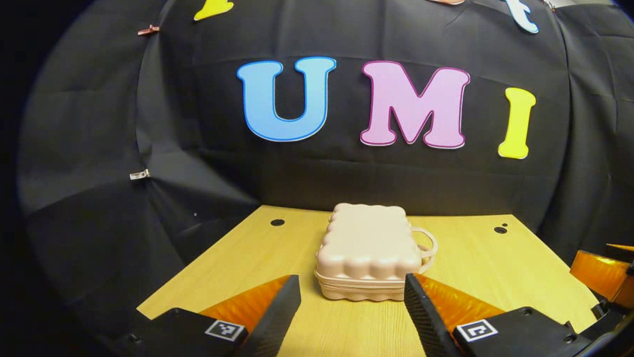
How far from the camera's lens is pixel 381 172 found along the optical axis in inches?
30.49

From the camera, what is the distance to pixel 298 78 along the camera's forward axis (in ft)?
2.210

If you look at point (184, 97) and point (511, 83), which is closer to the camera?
point (511, 83)

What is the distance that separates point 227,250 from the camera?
2.173 ft

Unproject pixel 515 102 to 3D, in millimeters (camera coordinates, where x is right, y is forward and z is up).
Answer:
(679, 534, 309)

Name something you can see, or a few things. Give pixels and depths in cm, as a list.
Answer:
- wooden table (354, 346): 32.2 cm

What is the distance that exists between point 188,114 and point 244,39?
0.402m

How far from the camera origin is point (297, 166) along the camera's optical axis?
2.739ft

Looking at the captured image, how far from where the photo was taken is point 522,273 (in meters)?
0.406

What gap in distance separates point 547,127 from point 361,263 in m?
0.906

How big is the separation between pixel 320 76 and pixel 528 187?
961 millimetres

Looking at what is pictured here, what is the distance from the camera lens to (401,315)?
388 mm

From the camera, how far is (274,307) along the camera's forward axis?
0.105 metres

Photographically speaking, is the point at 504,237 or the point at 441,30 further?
the point at 504,237

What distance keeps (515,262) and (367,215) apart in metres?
0.524

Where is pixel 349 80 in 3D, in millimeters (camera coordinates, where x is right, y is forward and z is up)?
(91, 651, 344)

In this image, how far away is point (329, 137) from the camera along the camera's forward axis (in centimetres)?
74.2

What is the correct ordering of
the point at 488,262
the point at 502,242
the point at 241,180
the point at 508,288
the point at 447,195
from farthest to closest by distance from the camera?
the point at 241,180 → the point at 447,195 → the point at 502,242 → the point at 488,262 → the point at 508,288
